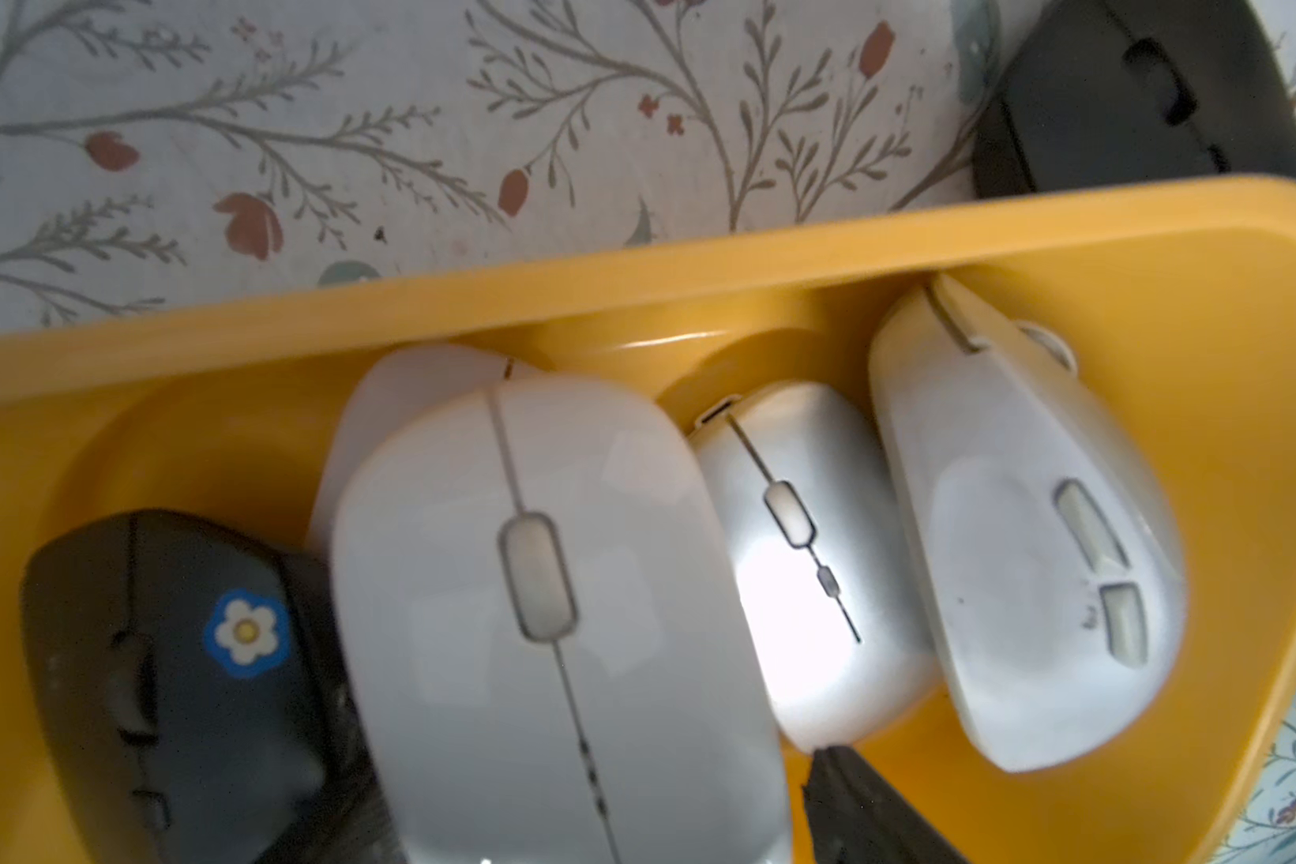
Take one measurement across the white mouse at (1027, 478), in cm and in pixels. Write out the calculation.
Real size ≈ 8.3 cm
Edge pixels: (981, 298), (1097, 745)
Apparent size = √((1097 - 981)² + (745 - 298)²) = 462 px
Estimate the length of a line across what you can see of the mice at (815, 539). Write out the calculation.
Real size ≈ 9.2 cm
Edge pixels: (768, 387), (874, 729)
Apparent size = √((874 - 768)² + (729 - 387)²) = 358 px
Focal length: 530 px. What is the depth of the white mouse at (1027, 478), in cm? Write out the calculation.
Depth = focal length × real size / apparent size = 530 × 8.3 / 462 = 9.5 cm
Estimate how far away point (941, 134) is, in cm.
12.2
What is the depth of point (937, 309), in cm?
10.1
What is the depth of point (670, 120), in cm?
11.2
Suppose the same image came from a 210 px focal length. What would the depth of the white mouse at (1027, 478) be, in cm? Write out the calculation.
Depth = focal length × real size / apparent size = 210 × 8.3 / 462 = 3.8 cm
